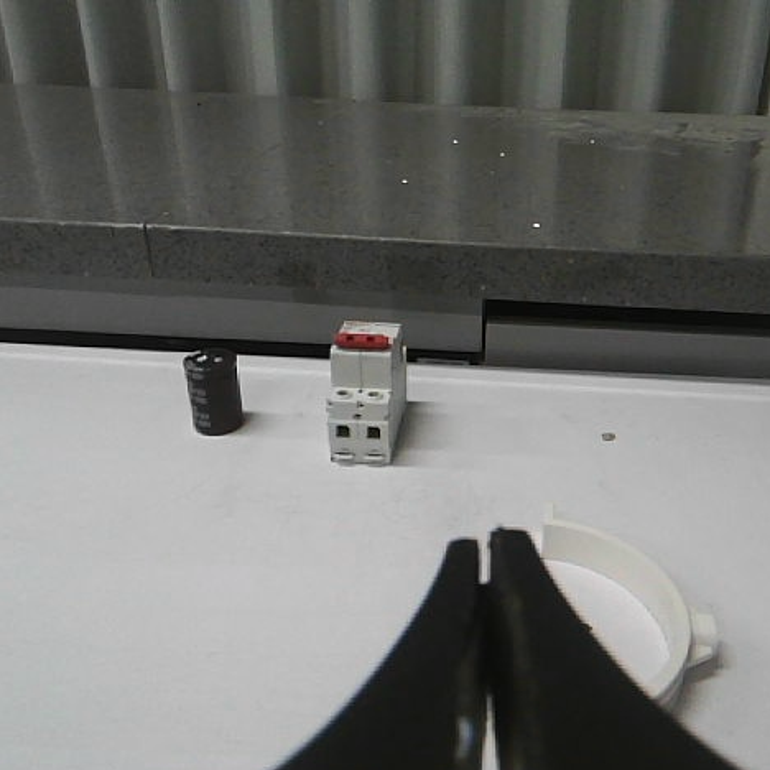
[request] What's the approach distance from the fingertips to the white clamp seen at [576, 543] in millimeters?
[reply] 245 millimetres
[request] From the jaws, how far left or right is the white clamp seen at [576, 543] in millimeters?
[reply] Right 42 millimetres
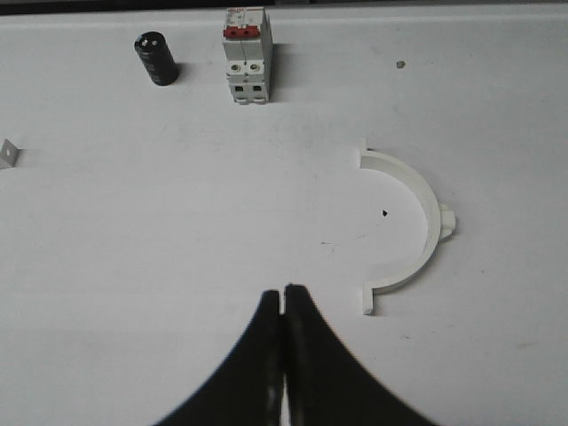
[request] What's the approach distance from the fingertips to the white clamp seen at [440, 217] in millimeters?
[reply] 225 millimetres
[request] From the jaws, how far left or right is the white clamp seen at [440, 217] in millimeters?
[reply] Right 122 millimetres
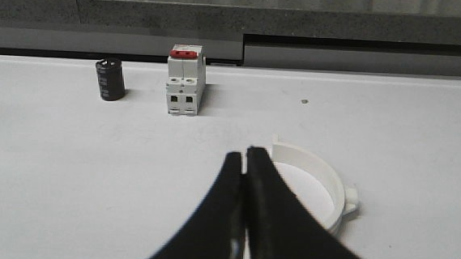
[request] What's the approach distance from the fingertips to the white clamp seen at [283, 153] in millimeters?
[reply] 247 millimetres
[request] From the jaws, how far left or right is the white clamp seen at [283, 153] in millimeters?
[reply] Right 36 millimetres
